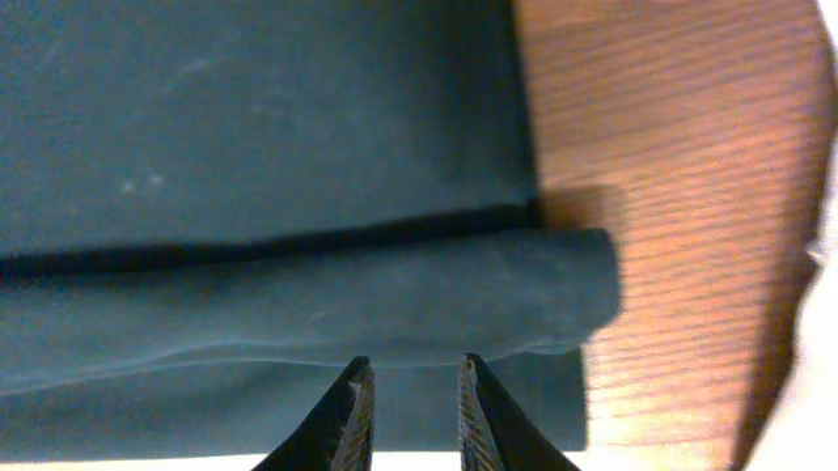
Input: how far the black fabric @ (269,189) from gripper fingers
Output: I'd put it at 90mm.
